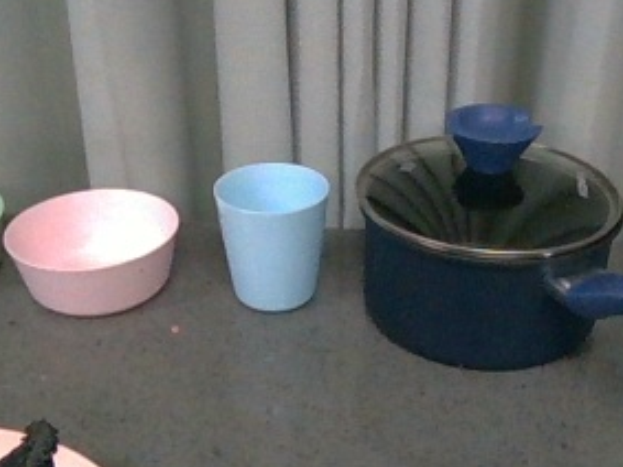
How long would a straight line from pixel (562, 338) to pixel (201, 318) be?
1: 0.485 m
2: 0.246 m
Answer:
2
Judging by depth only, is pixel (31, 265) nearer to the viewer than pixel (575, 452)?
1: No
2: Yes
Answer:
1
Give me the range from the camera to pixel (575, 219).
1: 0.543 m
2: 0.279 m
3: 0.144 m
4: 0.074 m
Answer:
1
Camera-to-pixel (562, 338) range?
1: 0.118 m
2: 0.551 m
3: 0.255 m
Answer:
2
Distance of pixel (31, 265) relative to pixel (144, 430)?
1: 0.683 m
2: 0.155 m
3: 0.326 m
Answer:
2
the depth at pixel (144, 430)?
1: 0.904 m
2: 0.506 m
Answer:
2
